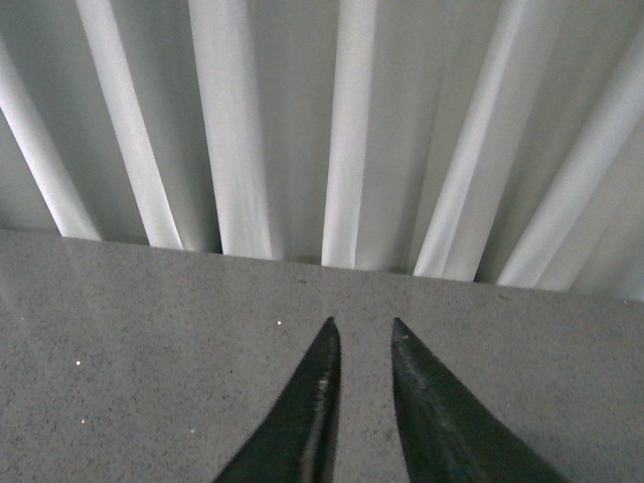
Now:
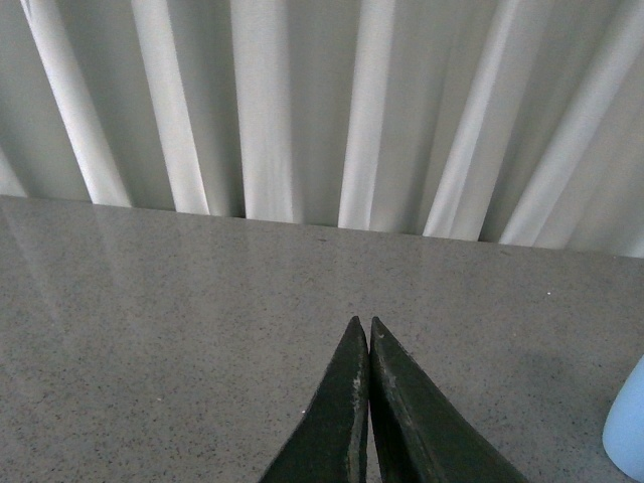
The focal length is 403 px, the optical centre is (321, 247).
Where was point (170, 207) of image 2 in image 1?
[143, 243]
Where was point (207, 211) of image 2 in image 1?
[181, 247]
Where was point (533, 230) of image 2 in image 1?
[534, 273]
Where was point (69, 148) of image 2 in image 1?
[33, 179]
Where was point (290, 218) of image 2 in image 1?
[268, 256]
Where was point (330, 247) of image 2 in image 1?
[310, 290]
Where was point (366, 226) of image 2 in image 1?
[351, 267]
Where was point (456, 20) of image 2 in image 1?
[446, 47]
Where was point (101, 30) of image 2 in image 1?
[55, 57]
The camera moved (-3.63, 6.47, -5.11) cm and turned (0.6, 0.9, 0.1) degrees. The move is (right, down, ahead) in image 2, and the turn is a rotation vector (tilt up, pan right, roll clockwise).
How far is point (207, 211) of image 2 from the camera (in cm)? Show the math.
In image 1: (181, 247)
Lens distortion: small
Corrected for the turn = (181, 247) rotated by (-0.6, -0.9, -0.1) degrees = (174, 251)
Parallax in y = 251 - 211 = 40 px
Pixels from centre = 251 - 247 = 4 px
Depth = (focal length × move down - pixels from centre × move ahead) / parallax = (403 × 6.47 - 4 × (-5.11)) / 40 = (2607.41 - (-20.44)) / 40 = 2627.85 / 40 = 65.7 cm
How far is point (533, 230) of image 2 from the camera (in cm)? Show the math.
In image 1: (534, 273)
Lens distortion: small
Corrected for the turn = (534, 273) rotated by (-0.6, -0.9, -0.1) degrees = (526, 277)
Parallax in y = 277 - 230 = 47 px
Pixels from centre = 277 - 247 = 30 px
Depth = (focal length × move down - pixels from centre × move ahead) / parallax = (403 × 6.47 - 30 × (-5.11)) / 47 = (2607.41 - (-153.3)) / 47 = 2760.71 / 47 = 58.7 cm
